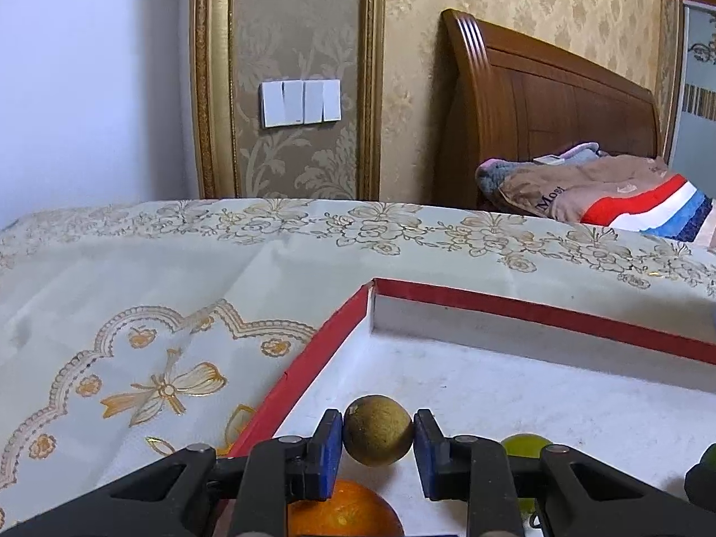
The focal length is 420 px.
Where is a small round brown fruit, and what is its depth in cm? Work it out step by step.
Position in the image: (379, 438)
Endpoints: (378, 394), (378, 466)
Size in the image = 466 - 394 = 72 px
Actual size ≈ 2.6 cm
Depth = focal length · actual size / size in the image = 420 · 2.6 / 72 = 15.2 cm
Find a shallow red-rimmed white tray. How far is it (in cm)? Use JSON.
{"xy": [594, 328], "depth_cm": 22.3}
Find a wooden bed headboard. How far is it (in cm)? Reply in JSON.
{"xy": [544, 115], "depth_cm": 112.4}
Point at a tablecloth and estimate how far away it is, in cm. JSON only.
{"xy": [102, 339], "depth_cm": 24.2}
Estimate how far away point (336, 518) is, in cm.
12.1
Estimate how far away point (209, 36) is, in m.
0.552
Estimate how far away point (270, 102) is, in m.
0.693
